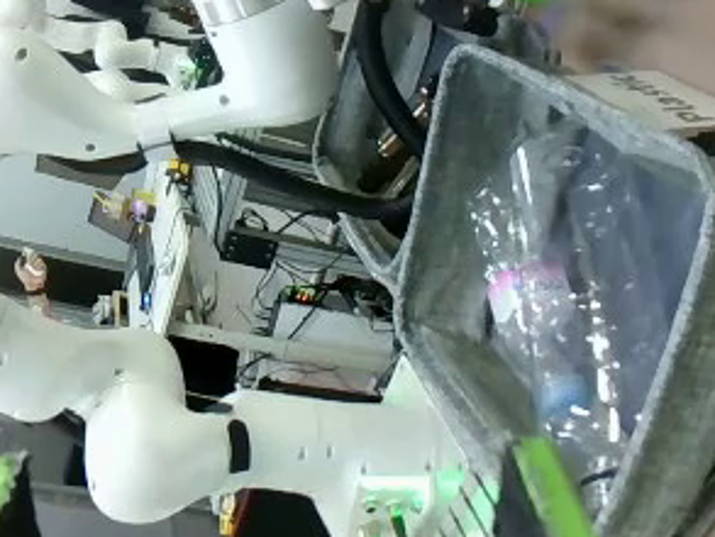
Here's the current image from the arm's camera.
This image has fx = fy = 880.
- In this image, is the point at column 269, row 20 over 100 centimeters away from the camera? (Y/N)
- N
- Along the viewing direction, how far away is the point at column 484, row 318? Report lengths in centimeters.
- around 66.1 centimeters
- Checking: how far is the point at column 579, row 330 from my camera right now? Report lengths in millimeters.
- around 576 millimeters
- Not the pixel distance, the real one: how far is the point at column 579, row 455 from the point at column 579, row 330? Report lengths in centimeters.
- around 8.6 centimeters
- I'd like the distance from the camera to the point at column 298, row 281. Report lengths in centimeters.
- around 272.9 centimeters
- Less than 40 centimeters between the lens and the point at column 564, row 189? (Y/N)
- N
